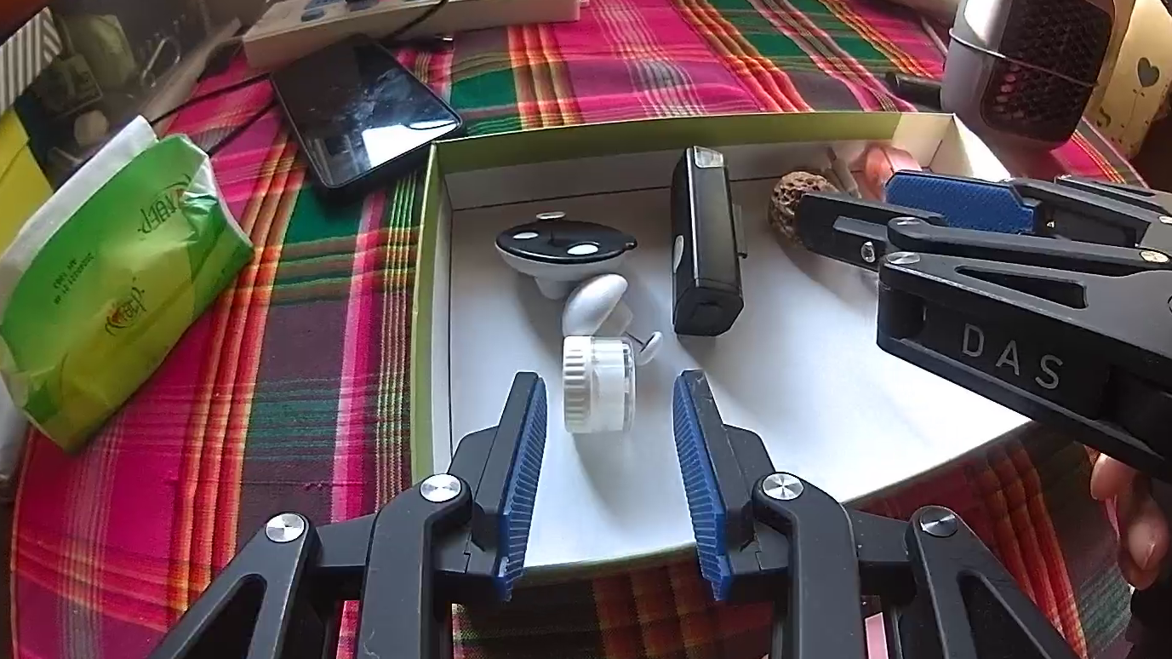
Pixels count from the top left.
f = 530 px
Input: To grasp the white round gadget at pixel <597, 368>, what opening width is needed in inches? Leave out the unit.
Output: 0.8
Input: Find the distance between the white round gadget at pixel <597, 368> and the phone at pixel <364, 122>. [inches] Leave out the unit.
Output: 7.3
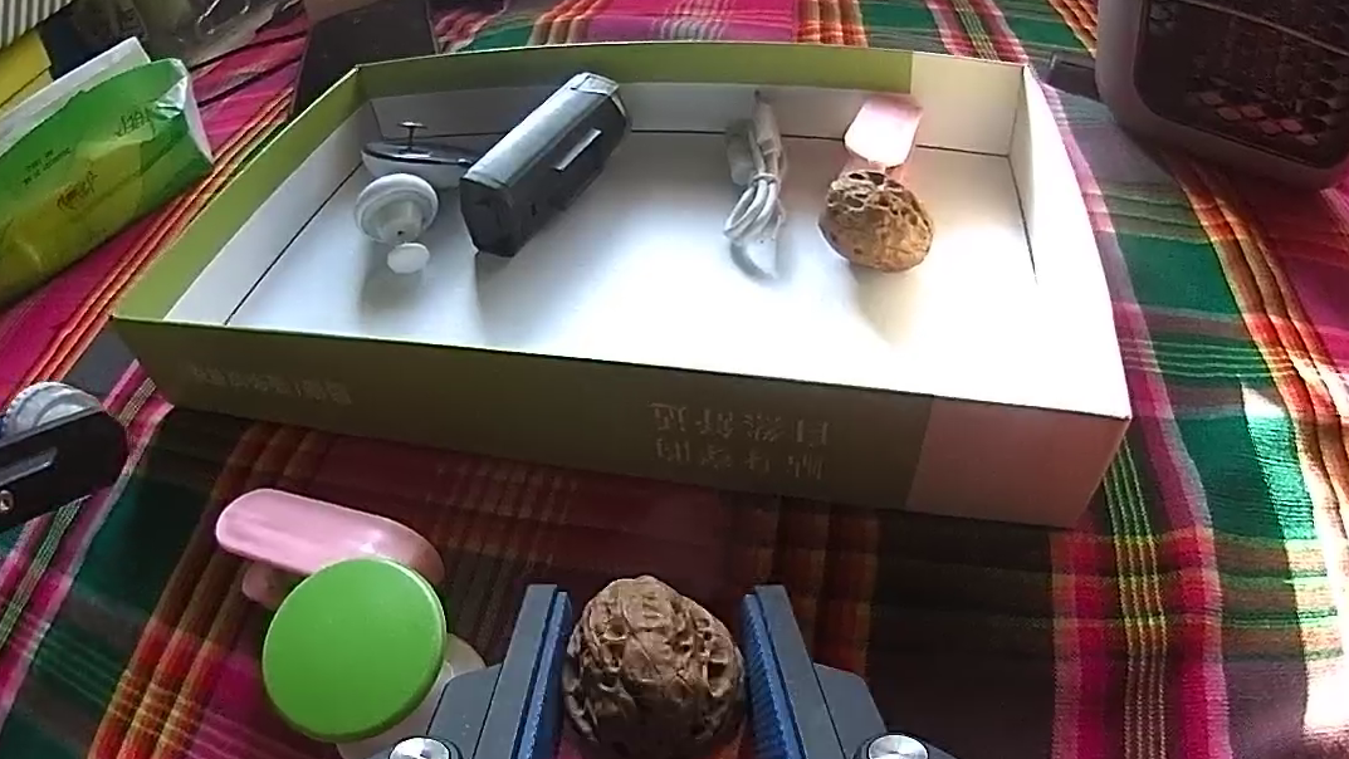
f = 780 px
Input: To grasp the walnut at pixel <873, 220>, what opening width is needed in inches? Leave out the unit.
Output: 1.1
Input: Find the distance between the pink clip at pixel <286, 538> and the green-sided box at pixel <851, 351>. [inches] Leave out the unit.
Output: 5.3
